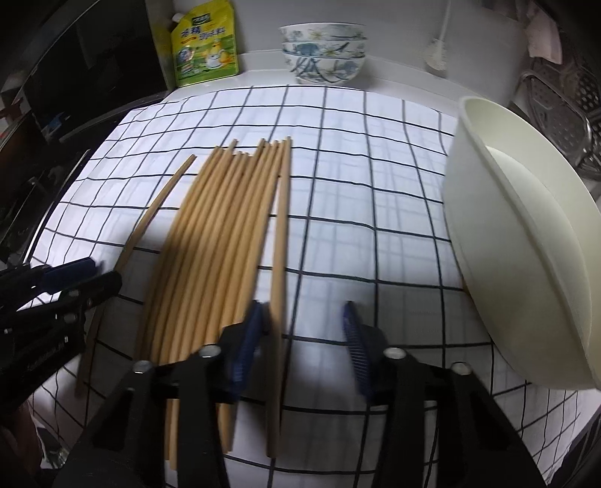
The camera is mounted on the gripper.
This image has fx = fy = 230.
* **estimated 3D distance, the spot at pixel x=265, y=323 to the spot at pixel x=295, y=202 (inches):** 3.4
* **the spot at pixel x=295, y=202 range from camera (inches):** 6.4
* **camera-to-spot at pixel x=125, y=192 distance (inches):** 6.9
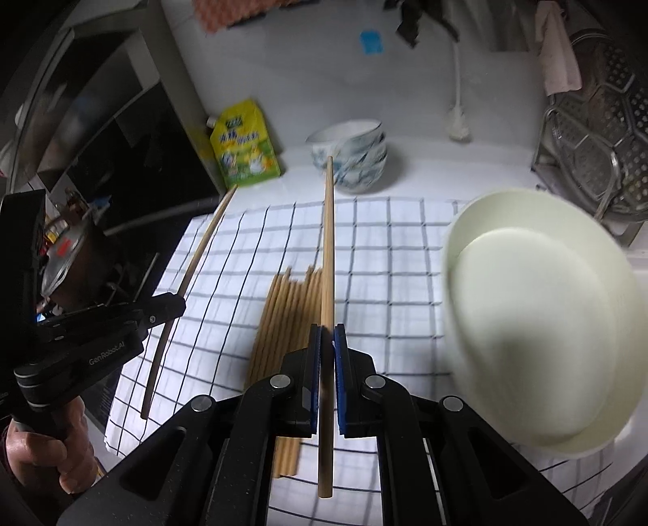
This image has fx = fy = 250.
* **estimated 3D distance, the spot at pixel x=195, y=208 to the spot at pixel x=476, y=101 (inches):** 24.3
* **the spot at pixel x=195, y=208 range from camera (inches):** 19.5
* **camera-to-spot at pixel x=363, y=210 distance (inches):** 13.4
